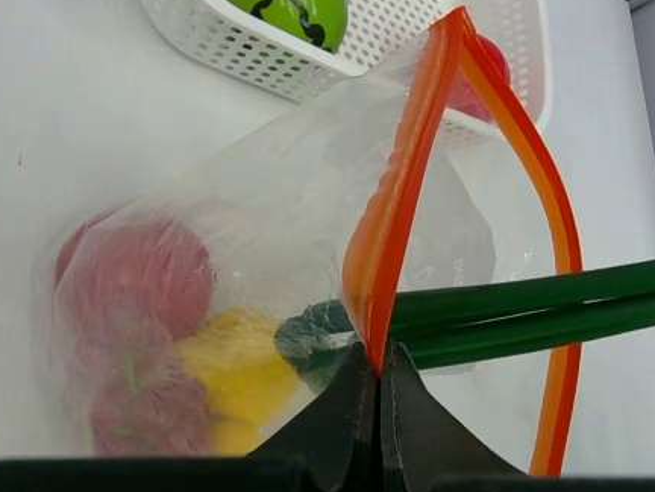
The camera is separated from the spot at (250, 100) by 434 millimetres.
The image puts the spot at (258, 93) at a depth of 439 millimetres.
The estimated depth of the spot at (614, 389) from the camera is 599 millimetres.
